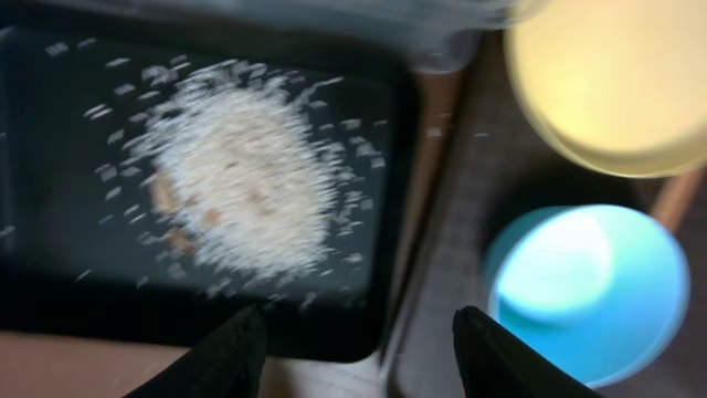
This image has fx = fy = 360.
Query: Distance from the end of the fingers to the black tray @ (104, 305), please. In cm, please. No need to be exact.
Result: 23
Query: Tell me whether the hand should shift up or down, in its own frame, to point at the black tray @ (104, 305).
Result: down
